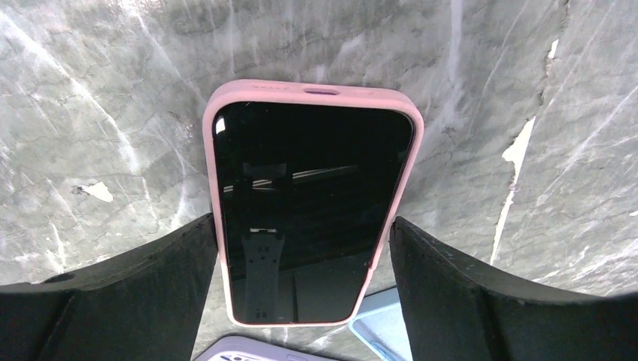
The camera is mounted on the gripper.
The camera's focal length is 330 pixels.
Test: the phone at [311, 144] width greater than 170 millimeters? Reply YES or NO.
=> NO
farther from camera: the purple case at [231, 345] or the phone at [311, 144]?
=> The purple case
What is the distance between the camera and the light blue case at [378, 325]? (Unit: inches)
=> 8.8 inches
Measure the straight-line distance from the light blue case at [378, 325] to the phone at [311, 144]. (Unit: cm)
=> 16.2 centimeters
